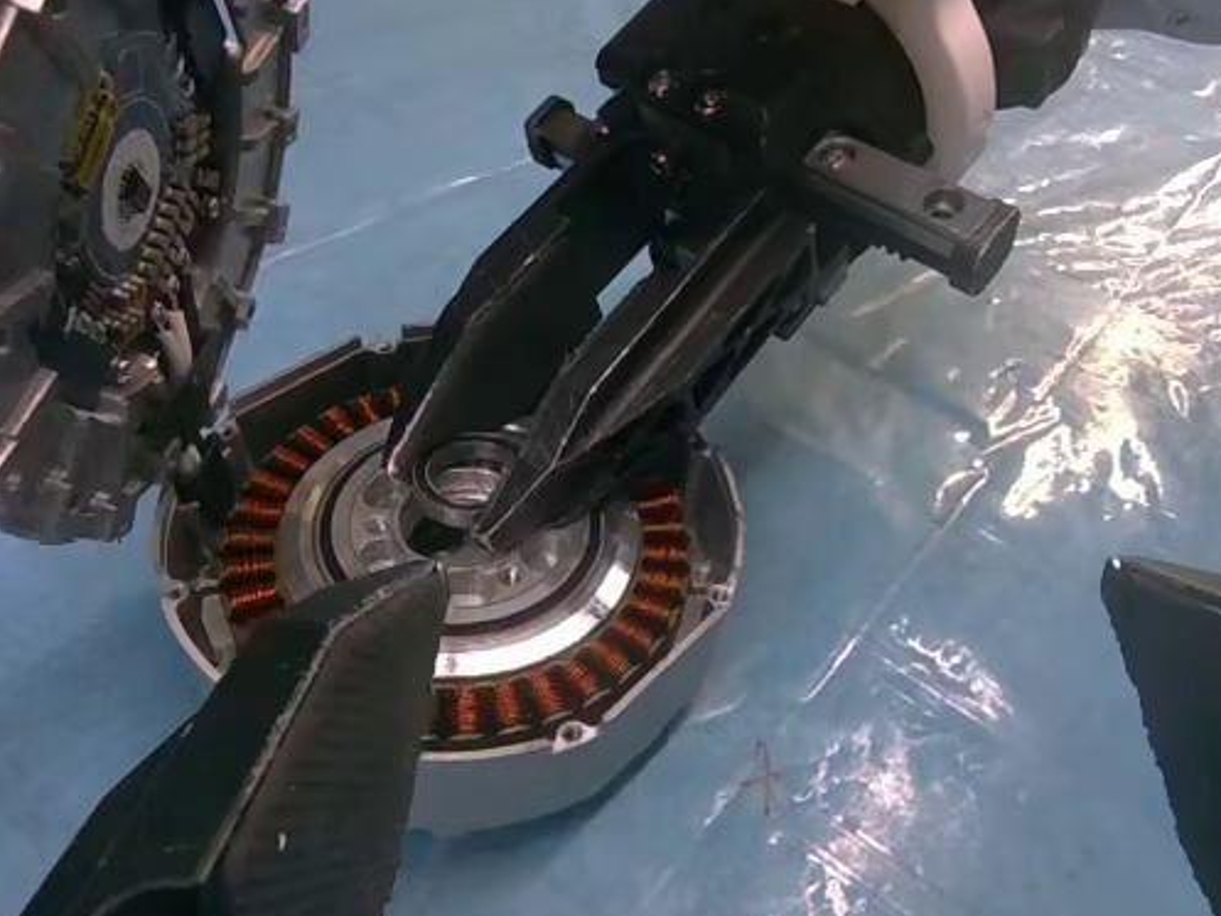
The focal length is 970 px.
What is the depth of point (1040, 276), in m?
0.297
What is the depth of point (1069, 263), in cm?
30.3
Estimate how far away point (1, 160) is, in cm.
8.8
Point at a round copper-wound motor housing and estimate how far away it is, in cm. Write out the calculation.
Pixel: (578, 634)
Edges: (161, 508), (699, 681)
Size in pixels = sqrt((699 - 161)**2 + (681 - 508)**2) = 565 px
Real size ~ 8.9 cm
Depth = focal length * real size / size in pixels = 970 * 8.9 / 565 = 15.3 cm
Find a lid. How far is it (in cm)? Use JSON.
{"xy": [114, 89], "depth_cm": 10.5}
